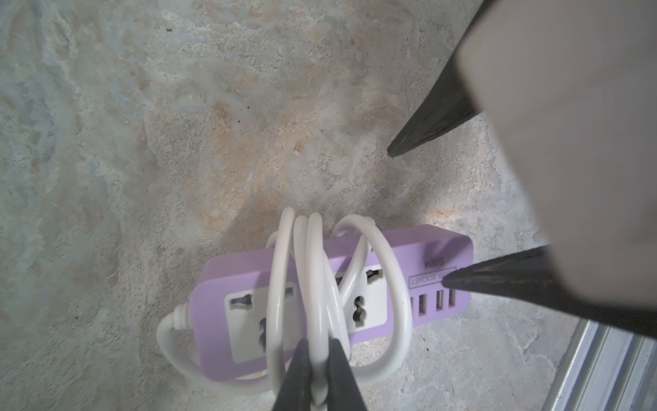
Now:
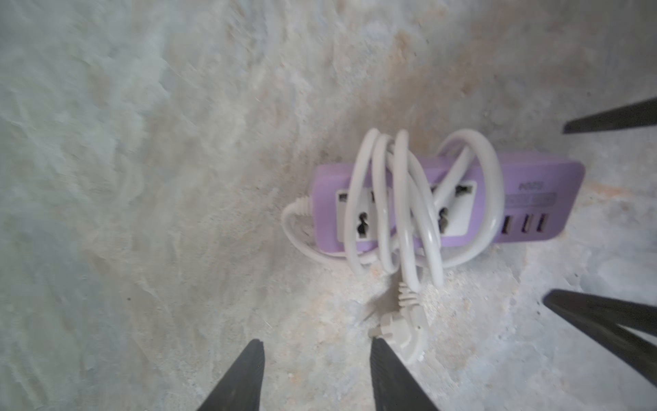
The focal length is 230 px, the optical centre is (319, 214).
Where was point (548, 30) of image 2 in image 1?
[354, 84]
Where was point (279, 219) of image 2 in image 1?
[118, 348]
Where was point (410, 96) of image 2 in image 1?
[244, 164]
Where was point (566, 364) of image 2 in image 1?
[466, 391]
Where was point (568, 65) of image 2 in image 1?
[379, 111]
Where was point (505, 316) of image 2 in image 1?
[400, 366]
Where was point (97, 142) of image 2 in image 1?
out of view
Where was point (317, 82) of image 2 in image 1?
[132, 169]
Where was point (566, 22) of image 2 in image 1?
[366, 75]
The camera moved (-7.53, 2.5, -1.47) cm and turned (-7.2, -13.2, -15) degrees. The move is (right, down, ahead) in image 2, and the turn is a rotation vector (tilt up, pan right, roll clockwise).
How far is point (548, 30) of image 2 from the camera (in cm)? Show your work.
In image 1: (354, 84)
Lens distortion: small, but non-square pixels can throw off triangulation
Depth ≈ 17.0 cm
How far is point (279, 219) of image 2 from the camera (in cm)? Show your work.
In image 1: (118, 348)
Lens distortion: small, but non-square pixels can throw off triangulation
Depth ≈ 20.2 cm
